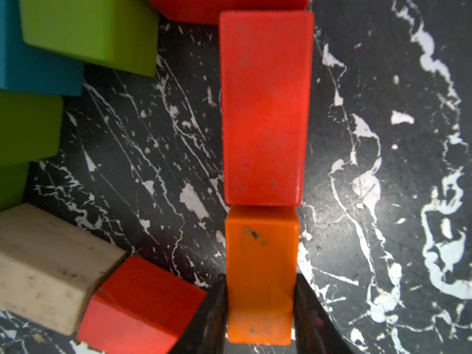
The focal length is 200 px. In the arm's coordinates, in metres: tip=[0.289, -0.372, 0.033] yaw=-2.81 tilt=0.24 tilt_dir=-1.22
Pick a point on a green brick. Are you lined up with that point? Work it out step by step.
Green brick: pixel (88, 33)
Going straight down, the gripper lands at: (262, 286)
Gap right in the picture ≈ -0.054 m
Gap up in the picture ≈ 0.097 m
Picture right, in the arm's axes = (cos(yaw), sin(yaw)) = (cos(-2.81), sin(-2.81)) = (-0.946, -0.326)
Picture up, in the arm's axes = (-sin(yaw), cos(yaw)) = (0.326, -0.946)
Move = gap right × picture right + gap up × picture up = -0.054 × (-0.946, -0.326) + 0.097 × (0.326, -0.946) = (0.083, -0.074) m
Goal = tip + move = (0.289, -0.372) + (0.083, -0.074) = (0.372, -0.446) m
Length of the move = √(0.083² + (-0.074)²) = 0.111 m
Lined up (within 0.02 m)? 0.111 ≥ 0.02, so no
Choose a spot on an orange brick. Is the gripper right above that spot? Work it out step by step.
Orange brick: pixel (262, 260)
Going straight down, the gripper lands at: (262, 286)
Gap right in the picture ≈ 0.000 m
Gap up in the picture ≈ 0.022 m
Picture right, in the arm's axes = (cos(yaw), sin(yaw)) = (cos(-2.81), sin(-2.81)) = (-0.946, -0.326)
Picture up, in the arm's axes = (-sin(yaw), cos(yaw)) = (0.326, -0.946)
Move = gap right × picture right + gap up × picture up = 0.000 × (-0.946, -0.326) + 0.022 × (0.326, -0.946) = (0.007, -0.021) m
Goal = tip + move = (0.289, -0.372) + (0.007, -0.021) = (0.296, -0.393) m
Length of the move = √(0.007² + (-0.021)²) = 0.022 m
Lined up (within 0.02 m)? 0.022 ≥ 0.02, so no
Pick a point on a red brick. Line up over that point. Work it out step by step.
Red brick: pixel (265, 106)
Going straight down, the gripper lands at: (262, 286)
Gap right in the picture ≈ 0.001 m
Gap up in the picture ≈ 0.077 m
Picture right, in the arm's axes = (cos(yaw), sin(yaw)) = (cos(-2.81), sin(-2.81)) = (-0.946, -0.326)
Picture up, in the arm's axes = (-sin(yaw), cos(yaw)) = (0.326, -0.946)
Move = gap right × picture right + gap up × picture up = 0.001 × (-0.946, -0.326) + 0.077 × (0.326, -0.946) = (0.024, -0.073) m
Goal = tip + move = (0.289, -0.372) + (0.024, -0.073) = (0.313, -0.445) m
Length of the move = √(0.024² + (-0.073)²) = 0.077 m
Lined up already (within 0.02 m)? 0.077 ≥ 0.02, so no
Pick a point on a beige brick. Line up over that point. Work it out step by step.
Beige brick: pixel (39, 263)
Going straight down, the gripper lands at: (262, 286)
Gap right in the picture ≈ -0.102 m
Gap up in the picture ≈ 0.013 m
Picture right, in the arm's axes = (cos(yaw), sin(yaw)) = (cos(-2.81), sin(-2.81)) = (-0.946, -0.326)
Picture up, in the arm's axes = (-sin(yaw), cos(yaw)) = (0.326, -0.946)
Move = gap right × picture right + gap up × picture up = -0.102 × (-0.946, -0.326) + 0.013 × (0.326, -0.946) = (0.101, 0.021) m
Goal = tip + move = (0.289, -0.372) + (0.101, 0.021) = (0.390, -0.351) m
Length of the move = √(0.101² + 0.021²) = 0.103 m
Lined up already (within 0.02 m)? 0.103 ≥ 0.02, so no
